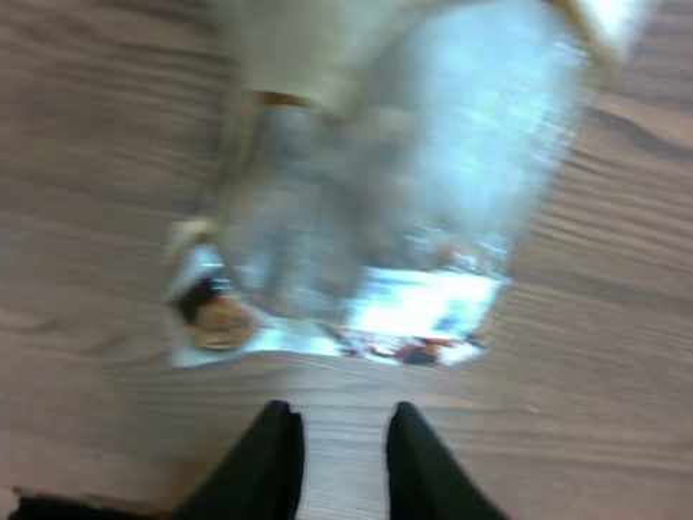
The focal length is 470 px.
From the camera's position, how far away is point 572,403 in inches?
9.83

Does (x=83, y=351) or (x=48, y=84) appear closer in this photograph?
(x=48, y=84)

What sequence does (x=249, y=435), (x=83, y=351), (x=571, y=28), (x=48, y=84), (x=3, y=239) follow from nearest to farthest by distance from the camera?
(x=249, y=435) < (x=571, y=28) < (x=48, y=84) < (x=3, y=239) < (x=83, y=351)

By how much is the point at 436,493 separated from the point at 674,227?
178 millimetres

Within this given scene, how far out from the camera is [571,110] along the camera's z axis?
0.541ft

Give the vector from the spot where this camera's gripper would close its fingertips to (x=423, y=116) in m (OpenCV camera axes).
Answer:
(0.030, -0.084, 0.069)

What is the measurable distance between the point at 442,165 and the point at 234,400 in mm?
184

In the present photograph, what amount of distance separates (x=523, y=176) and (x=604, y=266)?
0.059 meters

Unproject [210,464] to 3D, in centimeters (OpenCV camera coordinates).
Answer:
(-9.2, 13.8, 31.2)

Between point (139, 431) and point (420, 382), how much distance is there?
0.185m

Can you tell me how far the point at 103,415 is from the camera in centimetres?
29.2

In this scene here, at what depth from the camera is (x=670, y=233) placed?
0.189m

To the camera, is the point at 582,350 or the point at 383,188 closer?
the point at 383,188

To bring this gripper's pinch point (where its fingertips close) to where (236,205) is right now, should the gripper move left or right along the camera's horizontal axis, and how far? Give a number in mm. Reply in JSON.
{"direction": "left", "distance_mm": 43}

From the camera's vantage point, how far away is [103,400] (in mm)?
283

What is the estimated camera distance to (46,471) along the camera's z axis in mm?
336

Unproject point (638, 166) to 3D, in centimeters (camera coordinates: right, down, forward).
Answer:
(10.8, -3.4, 17.5)

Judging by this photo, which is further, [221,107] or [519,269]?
[519,269]

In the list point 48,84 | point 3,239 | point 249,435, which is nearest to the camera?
point 249,435

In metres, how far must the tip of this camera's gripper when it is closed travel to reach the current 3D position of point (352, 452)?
0.214

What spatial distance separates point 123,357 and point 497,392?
206mm

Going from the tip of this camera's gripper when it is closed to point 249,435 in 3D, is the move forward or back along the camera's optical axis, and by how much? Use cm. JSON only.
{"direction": "back", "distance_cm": 1.8}

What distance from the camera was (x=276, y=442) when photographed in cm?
7.5

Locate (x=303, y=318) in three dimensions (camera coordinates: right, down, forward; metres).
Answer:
(-0.019, 0.026, 0.212)

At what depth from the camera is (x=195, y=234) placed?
0.681 feet

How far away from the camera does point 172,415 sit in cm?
28.5

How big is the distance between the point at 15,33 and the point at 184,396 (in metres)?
0.197
